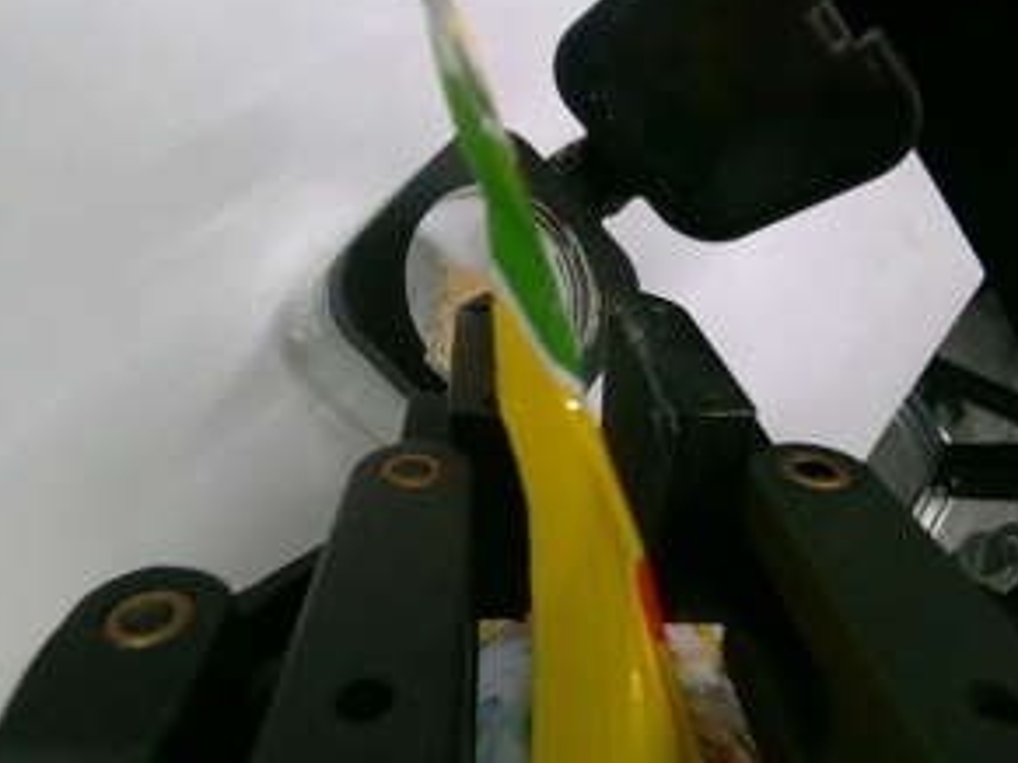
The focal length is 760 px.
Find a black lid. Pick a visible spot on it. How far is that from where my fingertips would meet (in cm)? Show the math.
Where the fingertips would meet: pixel (557, 356), depth ≈ 11.2 cm
Black lid: pixel (750, 110), depth ≈ 18.3 cm
Ahead = object depth − fingertip depth = 18.3 − 11.2 = 7.1 cm
Right of the fingertips ≈ 5.3 cm
Down from the fingertips ≈ -5.8 cm
Total distance = √(ahead² + right² + down²) = √(7.1² + 5.3² + (-5.8)²) = 10.6 cm
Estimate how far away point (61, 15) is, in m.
0.23
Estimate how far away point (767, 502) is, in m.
0.07
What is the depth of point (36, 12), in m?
0.23
